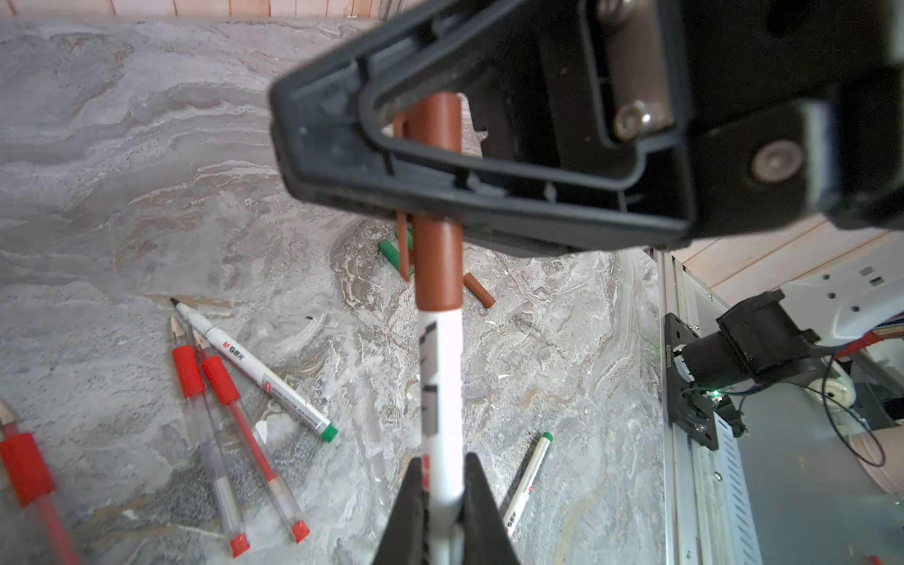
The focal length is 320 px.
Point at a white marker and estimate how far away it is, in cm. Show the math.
Pixel: (221, 340)
Endpoints: (171, 298), (334, 437)
Span in pixels = √((334 - 171)² + (437 - 298)²) = 214 px
Real span ≈ 13.4 cm
Depth = focal length × real span / span in pixels = 320 × 13.4 / 214 = 20.0 cm
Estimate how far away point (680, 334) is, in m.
0.483
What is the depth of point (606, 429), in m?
0.325
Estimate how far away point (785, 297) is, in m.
0.358
